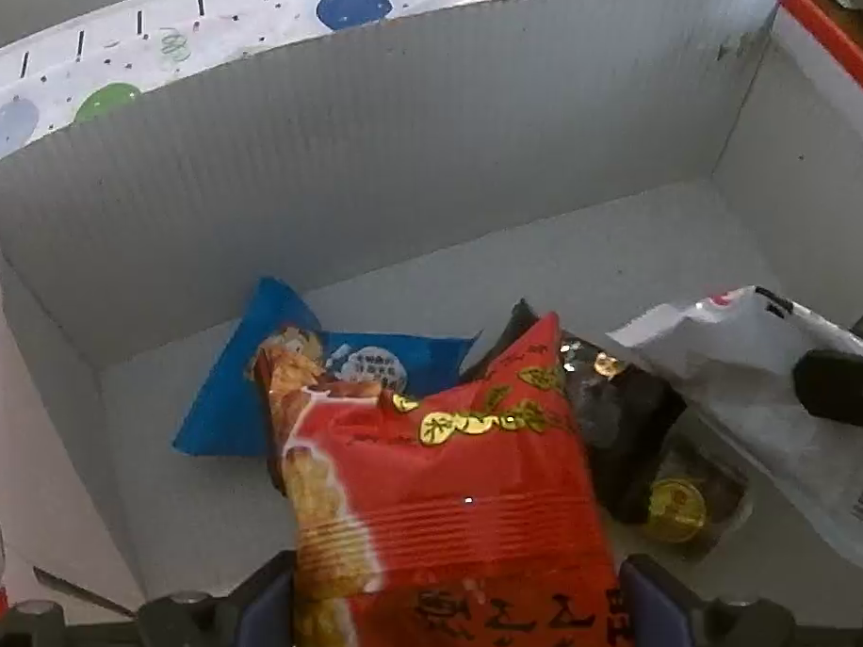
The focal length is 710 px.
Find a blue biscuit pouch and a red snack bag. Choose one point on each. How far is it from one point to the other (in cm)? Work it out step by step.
Blue biscuit pouch: pixel (225, 421), depth ≈ 20.2 cm
Red snack bag: pixel (449, 544), depth ≈ 12.0 cm
Difference across the image ≈ 7.2 cm
Depth difference = 20.2 − 12.0 = 8.2 cm
Straight-line distance = √(difference across the image² + depth difference²) = √(7.2² + 8.2²) = 10.9 cm
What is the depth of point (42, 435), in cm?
16.1
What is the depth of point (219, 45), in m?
0.314
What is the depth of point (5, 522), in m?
0.120
